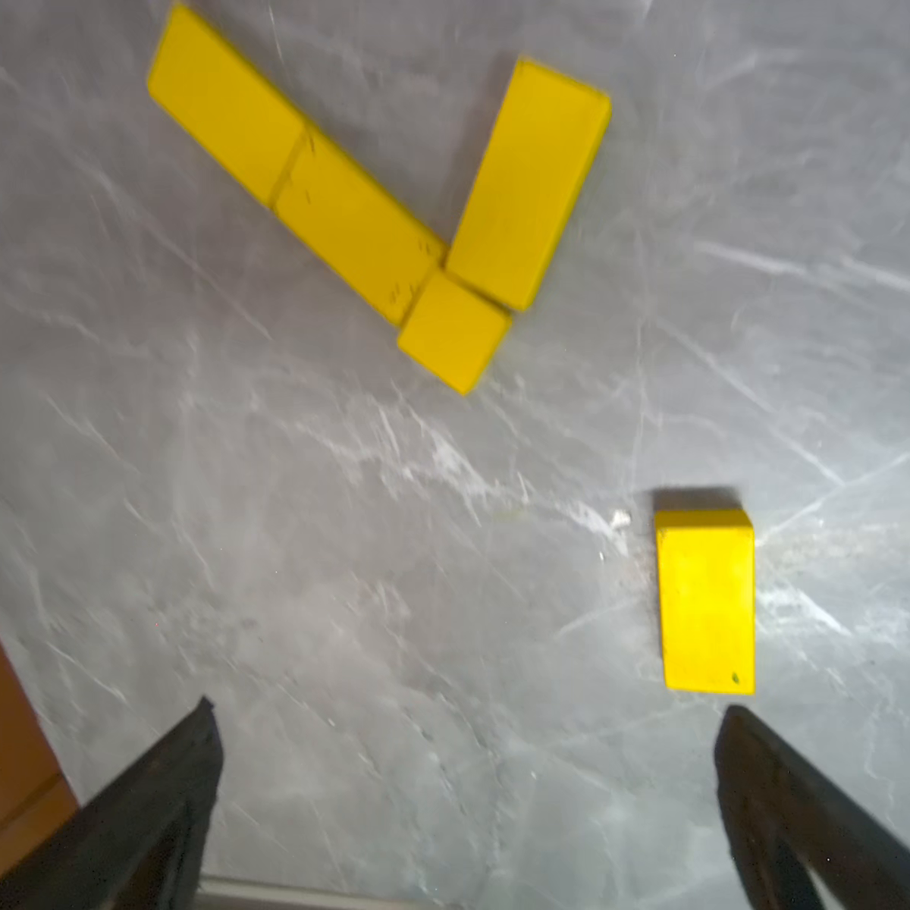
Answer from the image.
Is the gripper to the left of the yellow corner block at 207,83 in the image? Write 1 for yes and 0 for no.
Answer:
0
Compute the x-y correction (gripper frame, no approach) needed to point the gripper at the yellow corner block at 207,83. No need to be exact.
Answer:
Move the gripper 9 cm left and 11 cm up.
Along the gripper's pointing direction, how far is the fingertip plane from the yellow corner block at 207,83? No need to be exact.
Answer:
Around 15 cm to go.
